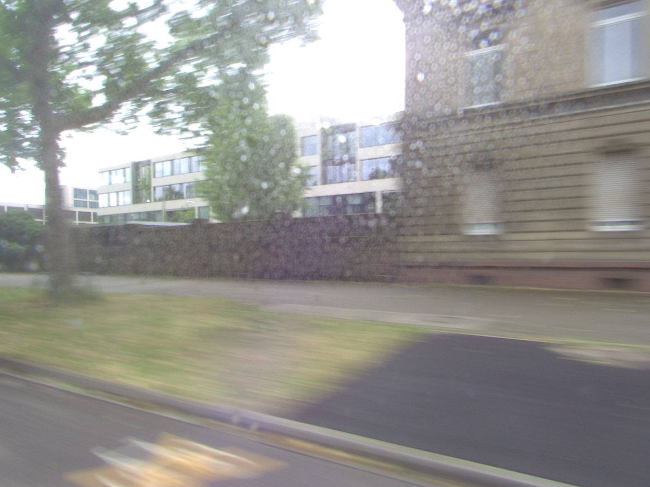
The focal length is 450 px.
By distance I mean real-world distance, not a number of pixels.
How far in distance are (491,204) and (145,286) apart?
1183cm

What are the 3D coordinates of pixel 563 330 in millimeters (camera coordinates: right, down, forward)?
(3967, 1399, 7698)

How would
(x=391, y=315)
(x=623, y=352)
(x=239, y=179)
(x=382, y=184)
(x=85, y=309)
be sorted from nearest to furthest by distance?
1. (x=623, y=352)
2. (x=391, y=315)
3. (x=85, y=309)
4. (x=239, y=179)
5. (x=382, y=184)

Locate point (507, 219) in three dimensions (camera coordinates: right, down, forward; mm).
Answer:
(5477, -697, 13892)

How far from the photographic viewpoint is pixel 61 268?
1106cm

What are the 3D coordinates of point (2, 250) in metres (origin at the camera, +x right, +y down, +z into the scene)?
(-21.84, 0.44, 29.44)

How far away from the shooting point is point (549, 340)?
711 centimetres

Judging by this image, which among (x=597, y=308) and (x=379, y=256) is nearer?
(x=597, y=308)

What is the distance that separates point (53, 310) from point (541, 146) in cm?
1362

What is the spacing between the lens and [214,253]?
19.9 metres

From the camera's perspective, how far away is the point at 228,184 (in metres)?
34.2

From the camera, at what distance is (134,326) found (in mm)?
7999

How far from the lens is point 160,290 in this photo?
1431 cm

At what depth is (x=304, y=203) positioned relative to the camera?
124ft

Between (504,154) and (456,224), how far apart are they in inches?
95.1

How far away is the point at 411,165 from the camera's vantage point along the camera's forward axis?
15.3 meters

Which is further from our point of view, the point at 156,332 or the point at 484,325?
the point at 484,325

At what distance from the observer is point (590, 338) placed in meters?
7.11

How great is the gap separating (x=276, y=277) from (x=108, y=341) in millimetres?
11351

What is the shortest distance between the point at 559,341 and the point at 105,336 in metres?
7.07

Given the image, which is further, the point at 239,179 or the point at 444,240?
the point at 239,179

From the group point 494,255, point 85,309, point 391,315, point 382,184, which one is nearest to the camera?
point 391,315

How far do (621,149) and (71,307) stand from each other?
1462cm
